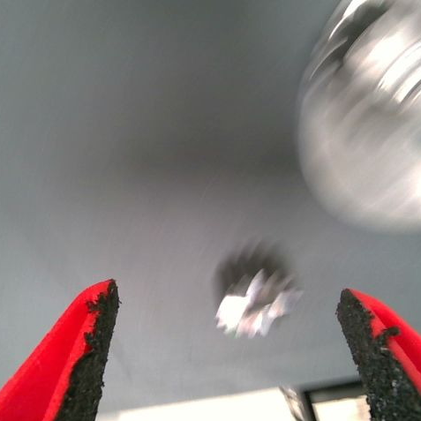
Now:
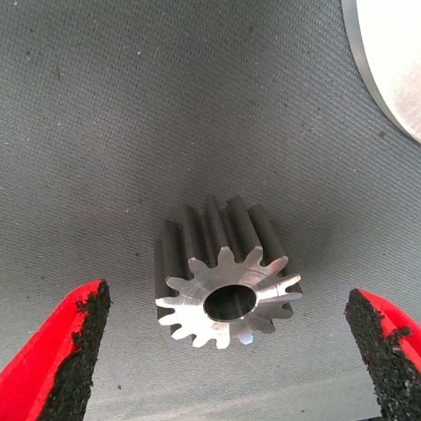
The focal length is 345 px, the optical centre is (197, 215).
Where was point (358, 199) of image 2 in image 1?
[337, 252]
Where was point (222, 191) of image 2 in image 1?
[254, 254]
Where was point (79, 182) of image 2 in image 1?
[176, 255]
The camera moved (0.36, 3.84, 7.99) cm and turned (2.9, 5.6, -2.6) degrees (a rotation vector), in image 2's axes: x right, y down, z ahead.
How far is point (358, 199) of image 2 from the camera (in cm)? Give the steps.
Match in image 1: (337, 252)
Lens distortion: small
Corrected for the turn = (337, 252) rotated by (-2.9, -5.6, 2.6) degrees = (298, 274)
Shift in y = 274 - 199 = 75 px
Pixels from centre = 274 - 215 = 59 px
Depth = (focal length * move down - pixels from centre * move ahead) / shift = (345 * 3.84 - 59 * 7.99) / 75 = (1324.8 - 471.41) / 75 = 853.39 / 75 = 11.4 cm
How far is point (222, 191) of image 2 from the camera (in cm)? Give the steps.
Match in image 1: (254, 254)
Lens distortion: small
Corrected for the turn = (254, 254) rotated by (-2.9, -5.6, 2.6) degrees = (218, 273)
Shift in y = 273 - 191 = 82 px
Pixels from centre = 273 - 215 = 58 px
Depth = (focal length * move down - pixels from centre * move ahead) / shift = (345 * 3.84 - 58 * 7.99) / 82 = (1324.8 - 463.42) / 82 = 861.38 / 82 = 10.5 cm
